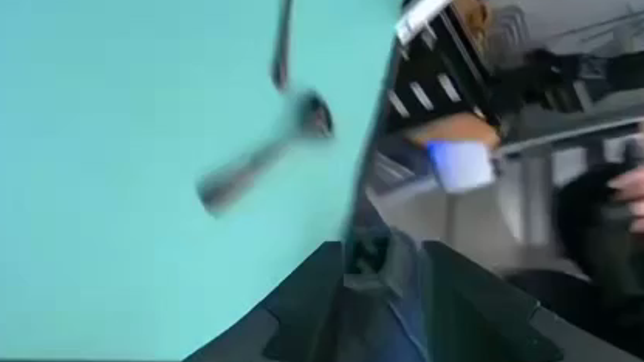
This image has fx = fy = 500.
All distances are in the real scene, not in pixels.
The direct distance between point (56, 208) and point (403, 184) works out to 98 cm.
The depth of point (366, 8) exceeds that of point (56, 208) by 30 cm.
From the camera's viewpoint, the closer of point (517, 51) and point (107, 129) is point (107, 129).
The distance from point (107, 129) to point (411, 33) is 43 cm.
